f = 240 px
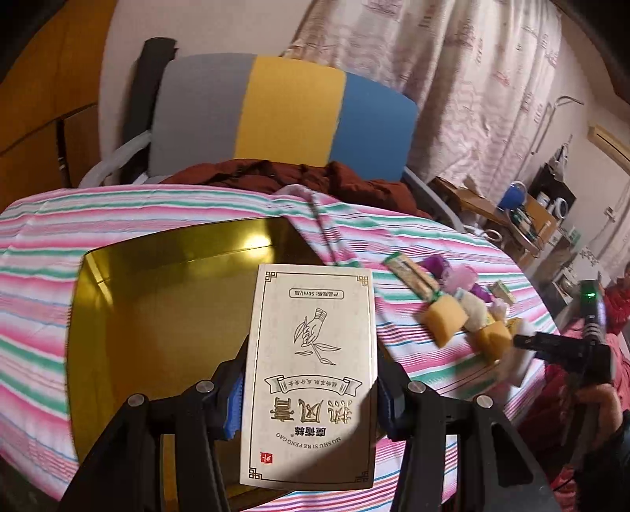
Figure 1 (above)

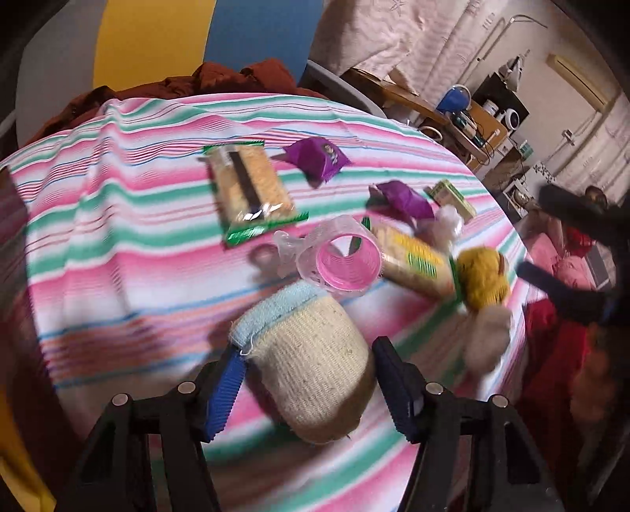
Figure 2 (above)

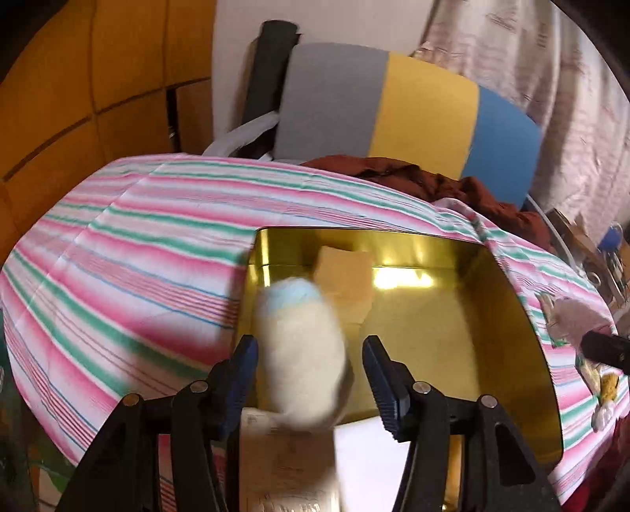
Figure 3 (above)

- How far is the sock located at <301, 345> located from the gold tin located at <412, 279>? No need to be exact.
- That's roughly 8 inches.
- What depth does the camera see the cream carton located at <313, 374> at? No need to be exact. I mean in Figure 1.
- The depth is 3 inches.
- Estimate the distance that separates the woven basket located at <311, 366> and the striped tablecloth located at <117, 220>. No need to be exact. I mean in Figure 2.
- Roughly 6 inches in a straight line.
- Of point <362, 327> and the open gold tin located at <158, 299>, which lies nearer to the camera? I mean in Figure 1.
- The closer one is point <362, 327>.
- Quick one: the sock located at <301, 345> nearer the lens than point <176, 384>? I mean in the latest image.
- Yes
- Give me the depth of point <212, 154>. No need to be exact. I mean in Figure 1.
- Its depth is about 32 inches.
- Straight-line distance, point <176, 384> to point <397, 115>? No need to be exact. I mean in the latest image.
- Close to 38 inches.
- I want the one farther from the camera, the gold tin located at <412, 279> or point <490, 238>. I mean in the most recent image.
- That's point <490, 238>.
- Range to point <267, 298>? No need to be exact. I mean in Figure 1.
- Maybe 4 inches.
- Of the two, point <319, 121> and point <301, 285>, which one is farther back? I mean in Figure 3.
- Point <319, 121>, I'd say.
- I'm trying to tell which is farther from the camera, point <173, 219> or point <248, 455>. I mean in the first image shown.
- Point <173, 219> is further away.
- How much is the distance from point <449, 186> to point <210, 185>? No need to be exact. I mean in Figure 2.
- I get 12 inches.
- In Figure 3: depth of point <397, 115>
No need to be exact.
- 27 inches from the camera.
